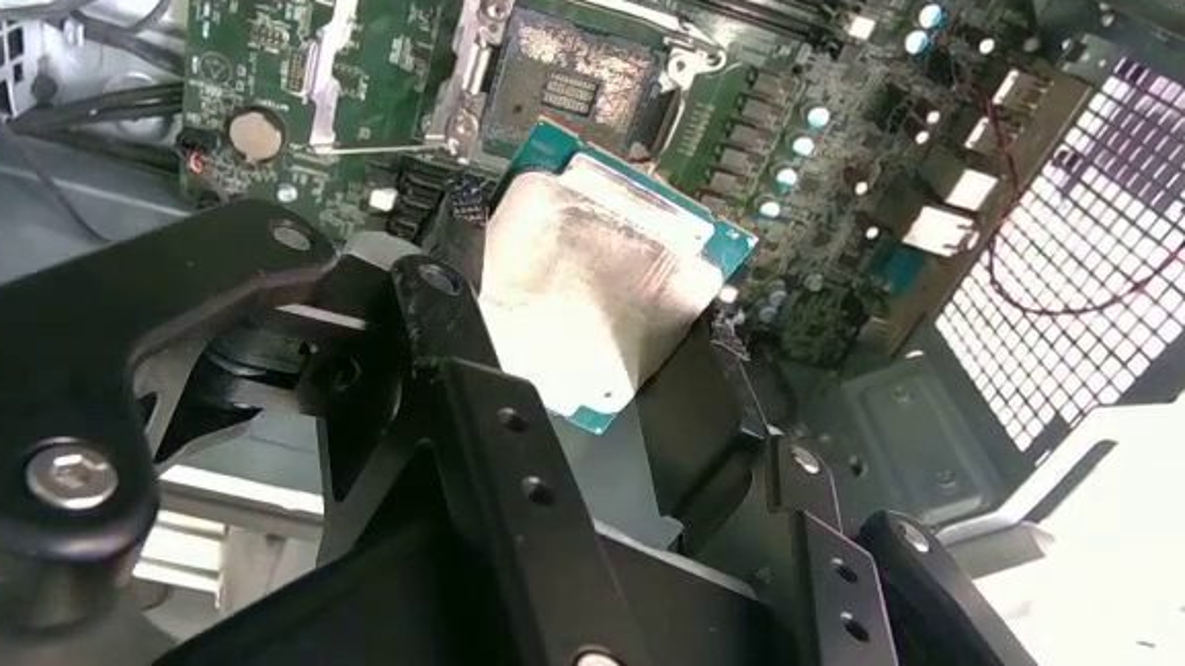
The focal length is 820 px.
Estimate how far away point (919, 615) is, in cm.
10.4
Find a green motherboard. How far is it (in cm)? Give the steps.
Pixel: (759, 21)
Endpoints: (185, 105), (968, 105)
Size in the image = 968 - 185 = 783 px
Physical size ≈ 29.9 cm
Distance from the camera = focal length · physical size / size in the image = 820 · 29.9 / 783 = 31.3 cm
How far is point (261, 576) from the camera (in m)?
0.423
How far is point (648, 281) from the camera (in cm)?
14.2
